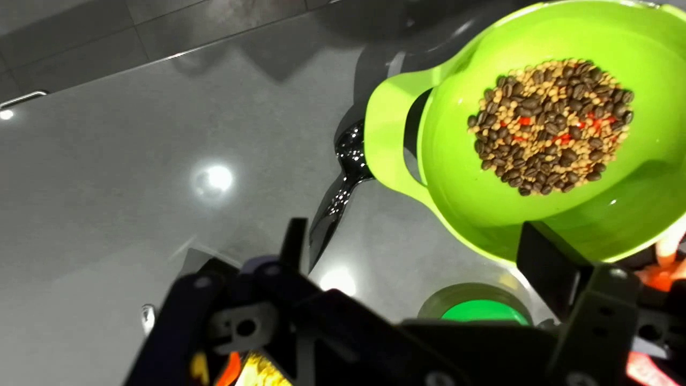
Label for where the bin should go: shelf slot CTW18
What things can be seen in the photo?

There is a large green bowl holding dark beans and tan grains, a shiny black utensil, a smaller round green item, and a black gripper on a grey surface.

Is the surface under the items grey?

Yes, it is grey.

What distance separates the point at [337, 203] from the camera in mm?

394 mm.

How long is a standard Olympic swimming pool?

A standard Olympic swimming pool is 50 metres long.

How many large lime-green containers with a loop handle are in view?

There is one large lime-green container with a loop handle.

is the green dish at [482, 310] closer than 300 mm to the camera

No.

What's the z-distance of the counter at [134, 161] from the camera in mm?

441 mm.

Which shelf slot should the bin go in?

The bin should go in shelf slot CTW18.

